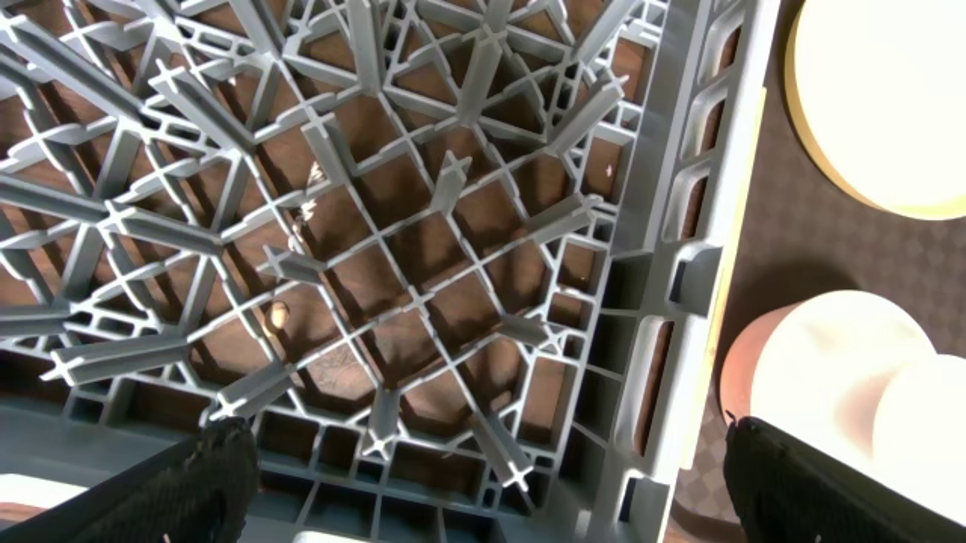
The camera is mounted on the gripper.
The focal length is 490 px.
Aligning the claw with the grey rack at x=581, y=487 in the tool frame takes 0.049 m to the right and 0.135 m down.
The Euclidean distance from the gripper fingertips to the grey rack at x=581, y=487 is 0.177 m.
